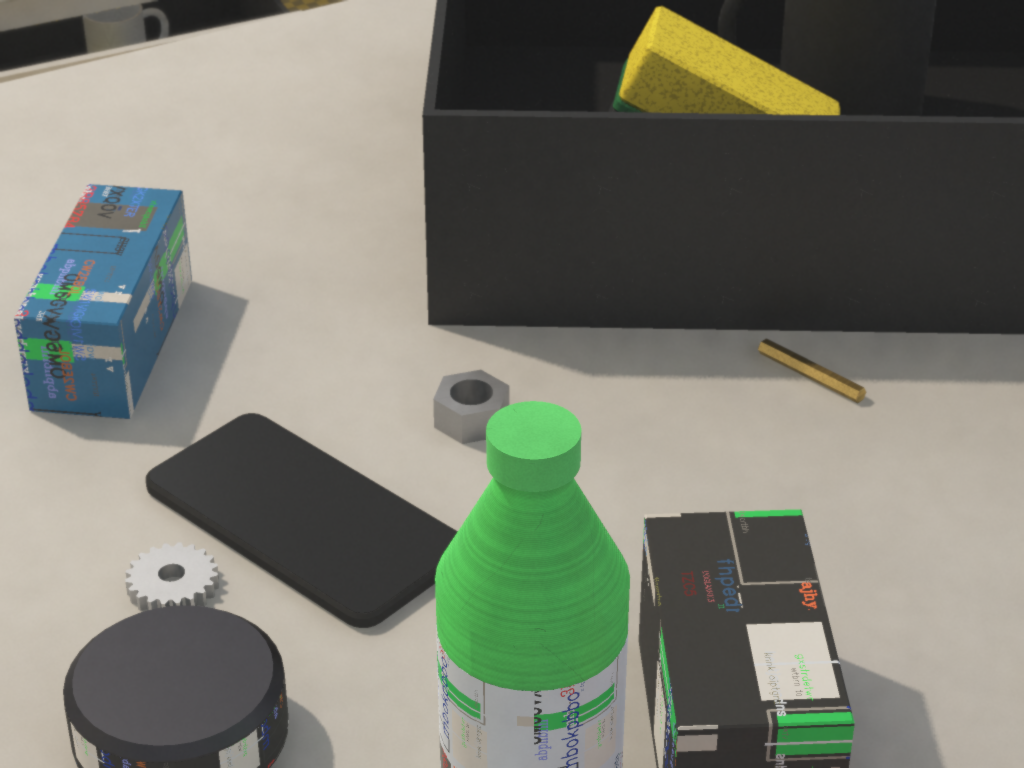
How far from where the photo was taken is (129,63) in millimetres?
1303

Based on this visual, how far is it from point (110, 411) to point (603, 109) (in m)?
0.379

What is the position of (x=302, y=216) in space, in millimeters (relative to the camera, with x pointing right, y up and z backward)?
(-113, 90, -1163)

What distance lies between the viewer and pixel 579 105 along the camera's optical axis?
125.5 cm

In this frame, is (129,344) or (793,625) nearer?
(793,625)

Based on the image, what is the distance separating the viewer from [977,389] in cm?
103.7

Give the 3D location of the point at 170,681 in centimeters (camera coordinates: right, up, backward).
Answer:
(-13.1, -11.4, -82.7)

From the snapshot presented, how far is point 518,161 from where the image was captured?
3.355 feet

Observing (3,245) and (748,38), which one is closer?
(3,245)

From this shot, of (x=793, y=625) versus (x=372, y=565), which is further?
(x=372, y=565)

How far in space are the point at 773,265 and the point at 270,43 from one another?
0.415 m

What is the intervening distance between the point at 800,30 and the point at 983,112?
0.137 m

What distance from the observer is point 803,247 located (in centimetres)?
104.7

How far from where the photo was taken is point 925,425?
1014 mm

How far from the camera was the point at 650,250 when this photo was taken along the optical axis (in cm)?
105.0

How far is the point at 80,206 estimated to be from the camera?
1.067 metres

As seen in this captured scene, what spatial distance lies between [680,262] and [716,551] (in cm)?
25.2

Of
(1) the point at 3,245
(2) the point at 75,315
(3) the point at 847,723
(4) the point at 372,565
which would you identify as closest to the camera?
(3) the point at 847,723

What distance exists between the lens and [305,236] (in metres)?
1.147

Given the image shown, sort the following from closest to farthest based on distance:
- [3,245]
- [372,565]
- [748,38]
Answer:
[372,565] < [3,245] < [748,38]

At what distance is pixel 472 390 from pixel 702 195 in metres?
0.145

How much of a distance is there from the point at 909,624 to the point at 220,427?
0.327 meters

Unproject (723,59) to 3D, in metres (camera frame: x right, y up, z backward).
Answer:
(0.109, 0.167, -1.109)
